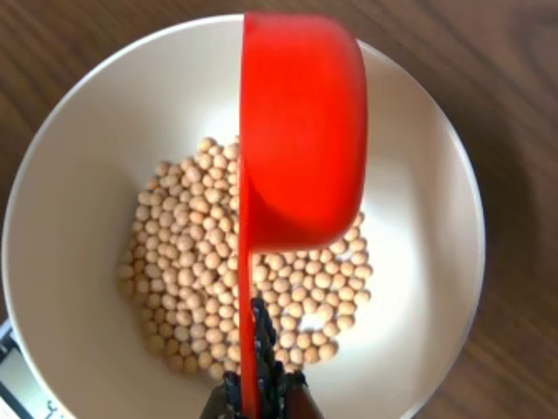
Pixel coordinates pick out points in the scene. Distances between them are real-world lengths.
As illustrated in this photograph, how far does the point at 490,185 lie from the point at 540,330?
0.254 feet

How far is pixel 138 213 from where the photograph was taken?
9.76 inches

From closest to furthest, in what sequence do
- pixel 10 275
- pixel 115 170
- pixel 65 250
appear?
pixel 10 275
pixel 65 250
pixel 115 170

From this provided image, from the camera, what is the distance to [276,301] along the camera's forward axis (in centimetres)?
23.7

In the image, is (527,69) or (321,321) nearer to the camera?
(321,321)

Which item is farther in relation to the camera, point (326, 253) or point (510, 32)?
point (510, 32)

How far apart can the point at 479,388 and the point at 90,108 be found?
0.722 ft

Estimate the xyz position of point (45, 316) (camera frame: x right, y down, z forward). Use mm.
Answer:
(-85, 39, 190)

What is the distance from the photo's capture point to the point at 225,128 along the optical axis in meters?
0.254

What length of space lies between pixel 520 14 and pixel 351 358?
227 mm

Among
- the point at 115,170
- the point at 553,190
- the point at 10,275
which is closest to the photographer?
the point at 10,275

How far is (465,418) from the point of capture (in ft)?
0.855

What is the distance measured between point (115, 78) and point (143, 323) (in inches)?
4.13

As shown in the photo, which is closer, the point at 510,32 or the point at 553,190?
the point at 553,190

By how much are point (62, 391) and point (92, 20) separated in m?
0.243

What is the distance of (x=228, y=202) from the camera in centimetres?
24.8

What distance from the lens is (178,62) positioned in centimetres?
21.9

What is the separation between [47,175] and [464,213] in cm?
15.3

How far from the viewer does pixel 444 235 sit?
197 mm

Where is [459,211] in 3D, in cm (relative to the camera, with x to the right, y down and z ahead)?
(6.1, 0.1, 18.8)

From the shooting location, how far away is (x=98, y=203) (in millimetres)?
229

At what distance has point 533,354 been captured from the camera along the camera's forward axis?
0.268 m

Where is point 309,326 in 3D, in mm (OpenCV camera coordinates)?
(13, 51, 236)
